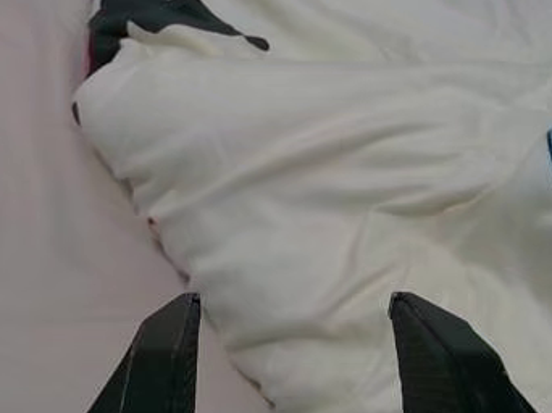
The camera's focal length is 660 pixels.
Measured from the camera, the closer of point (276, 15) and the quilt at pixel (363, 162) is the quilt at pixel (363, 162).
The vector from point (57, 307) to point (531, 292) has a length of 27 cm.
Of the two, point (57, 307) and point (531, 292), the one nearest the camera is point (531, 292).
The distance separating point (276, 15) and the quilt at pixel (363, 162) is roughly 20 cm.
